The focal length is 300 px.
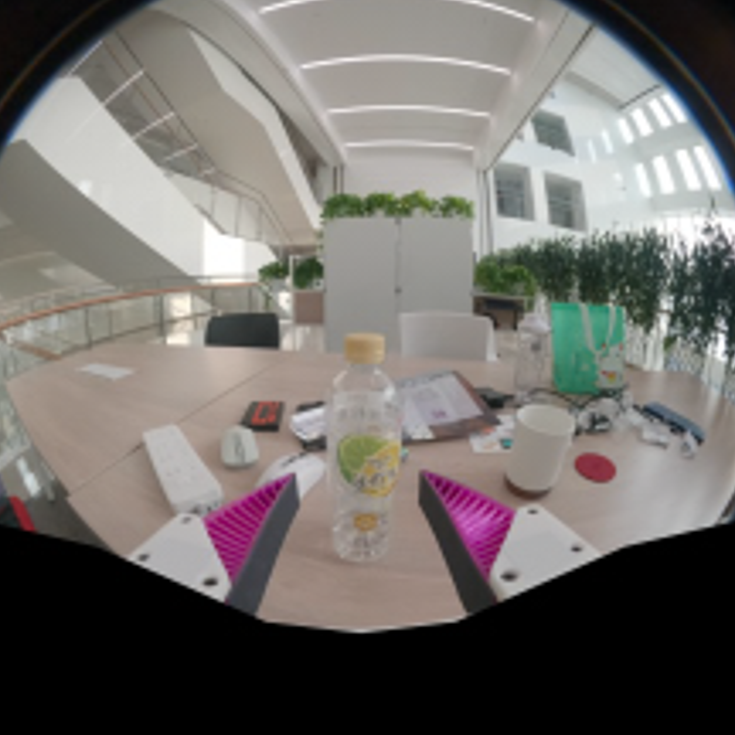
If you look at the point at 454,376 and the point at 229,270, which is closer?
the point at 454,376

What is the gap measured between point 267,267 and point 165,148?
3.869 metres

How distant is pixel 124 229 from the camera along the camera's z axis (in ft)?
6.926

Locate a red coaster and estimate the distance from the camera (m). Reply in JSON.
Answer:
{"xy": [597, 467], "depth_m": 0.360}

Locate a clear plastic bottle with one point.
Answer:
[365,454]

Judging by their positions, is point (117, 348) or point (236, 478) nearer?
point (236, 478)

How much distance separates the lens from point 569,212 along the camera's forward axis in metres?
5.367

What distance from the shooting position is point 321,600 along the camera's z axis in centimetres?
20.6

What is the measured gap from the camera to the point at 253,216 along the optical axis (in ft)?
17.672

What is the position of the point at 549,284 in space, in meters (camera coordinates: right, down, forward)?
(2.856, -1.286, 3.891)

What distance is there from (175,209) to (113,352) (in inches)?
110.84

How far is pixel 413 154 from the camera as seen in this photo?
689.1cm

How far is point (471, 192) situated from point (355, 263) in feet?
20.442

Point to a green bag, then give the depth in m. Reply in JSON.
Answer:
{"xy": [573, 341], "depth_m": 0.663}

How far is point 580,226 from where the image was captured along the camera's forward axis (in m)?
5.315

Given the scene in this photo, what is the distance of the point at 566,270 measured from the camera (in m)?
3.454

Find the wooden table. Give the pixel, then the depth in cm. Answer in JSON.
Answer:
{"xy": [134, 399], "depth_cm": 62.0}

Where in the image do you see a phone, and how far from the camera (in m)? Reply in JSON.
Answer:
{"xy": [263, 416], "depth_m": 0.553}

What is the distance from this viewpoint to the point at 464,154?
6.637 meters

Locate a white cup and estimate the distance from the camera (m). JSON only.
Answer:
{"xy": [539, 444], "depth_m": 0.308}

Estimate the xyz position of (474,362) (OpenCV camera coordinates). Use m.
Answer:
(0.381, -0.017, 1.012)

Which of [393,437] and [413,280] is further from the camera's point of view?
[413,280]

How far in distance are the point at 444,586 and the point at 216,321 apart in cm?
174.6
